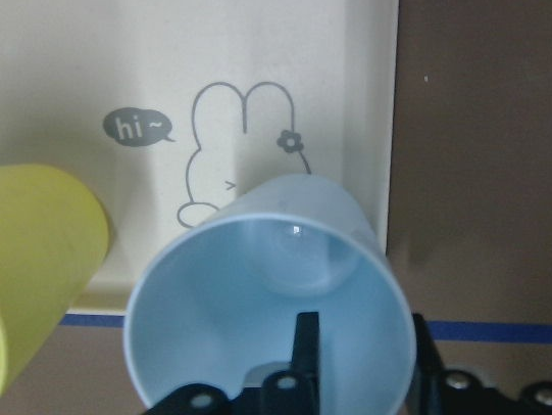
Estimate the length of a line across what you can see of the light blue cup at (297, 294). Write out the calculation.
Physical size ~ 7.4 cm
Endpoints: (132, 294), (402, 294)
Size in pixels = 402 - 132 = 270 px
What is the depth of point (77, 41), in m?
0.188
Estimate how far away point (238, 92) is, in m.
0.191
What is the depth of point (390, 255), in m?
0.210
